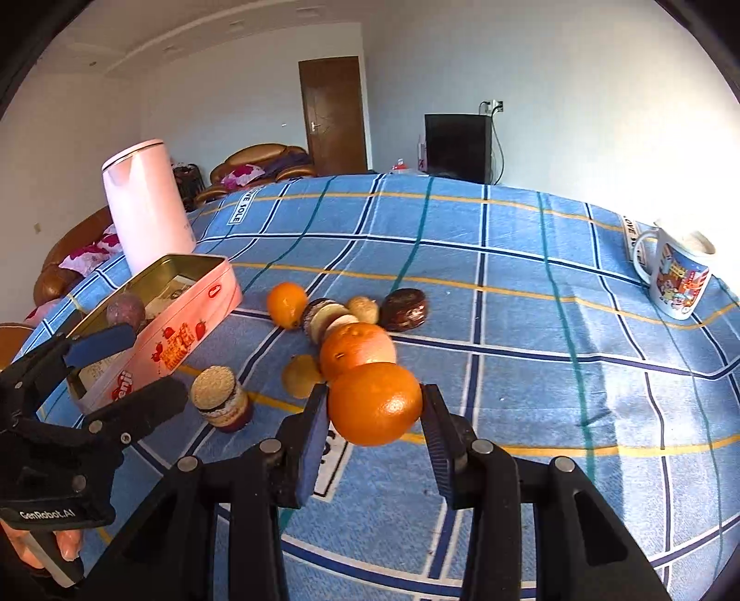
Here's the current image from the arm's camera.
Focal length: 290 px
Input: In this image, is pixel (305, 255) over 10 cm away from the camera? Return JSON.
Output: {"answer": true}
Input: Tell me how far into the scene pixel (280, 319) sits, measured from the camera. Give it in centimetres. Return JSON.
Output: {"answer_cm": 21.8}
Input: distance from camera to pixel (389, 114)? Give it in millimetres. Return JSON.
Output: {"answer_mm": 2779}
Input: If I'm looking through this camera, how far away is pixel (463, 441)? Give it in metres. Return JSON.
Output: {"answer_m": 0.081}
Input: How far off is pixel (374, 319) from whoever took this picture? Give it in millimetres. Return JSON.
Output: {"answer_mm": 214}
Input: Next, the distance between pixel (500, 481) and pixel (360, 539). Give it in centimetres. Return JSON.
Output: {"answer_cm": 8.6}
